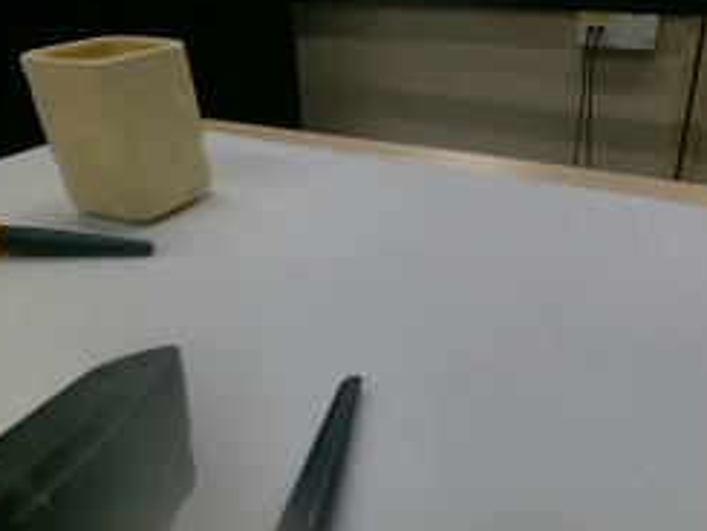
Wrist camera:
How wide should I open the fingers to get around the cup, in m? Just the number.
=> 0.098
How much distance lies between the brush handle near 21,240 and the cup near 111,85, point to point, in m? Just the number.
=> 0.113
